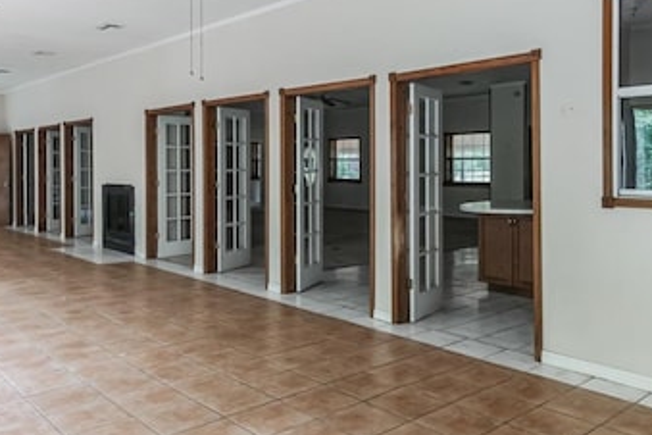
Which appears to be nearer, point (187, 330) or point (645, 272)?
point (645, 272)

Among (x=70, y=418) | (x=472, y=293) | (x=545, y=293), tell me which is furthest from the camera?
(x=472, y=293)

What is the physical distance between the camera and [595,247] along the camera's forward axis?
13.0ft

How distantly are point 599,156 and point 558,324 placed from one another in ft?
3.87

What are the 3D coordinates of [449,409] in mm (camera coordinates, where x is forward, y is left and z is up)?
(3548, -711, -1092)

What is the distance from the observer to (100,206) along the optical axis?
399 inches

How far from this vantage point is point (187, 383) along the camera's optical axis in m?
3.99

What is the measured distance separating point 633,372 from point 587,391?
336mm

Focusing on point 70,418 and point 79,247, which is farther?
point 79,247

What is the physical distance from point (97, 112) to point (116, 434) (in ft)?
26.1

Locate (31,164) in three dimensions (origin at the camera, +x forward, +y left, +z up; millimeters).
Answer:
(12944, 6186, 1138)

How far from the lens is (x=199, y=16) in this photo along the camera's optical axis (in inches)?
276

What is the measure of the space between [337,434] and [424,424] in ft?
1.58

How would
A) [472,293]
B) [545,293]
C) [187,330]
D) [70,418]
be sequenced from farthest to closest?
[472,293] → [187,330] → [545,293] → [70,418]

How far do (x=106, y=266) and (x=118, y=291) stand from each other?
1.82 metres

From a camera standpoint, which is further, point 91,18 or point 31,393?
point 91,18

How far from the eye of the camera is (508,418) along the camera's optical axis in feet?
11.2

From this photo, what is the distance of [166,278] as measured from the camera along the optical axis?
763cm

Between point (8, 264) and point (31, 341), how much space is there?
14.2ft

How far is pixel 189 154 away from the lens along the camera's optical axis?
914cm

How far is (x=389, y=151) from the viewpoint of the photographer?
5.30m

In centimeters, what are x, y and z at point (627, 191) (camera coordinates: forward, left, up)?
(380, -192, 17)

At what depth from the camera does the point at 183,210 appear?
30.2 ft
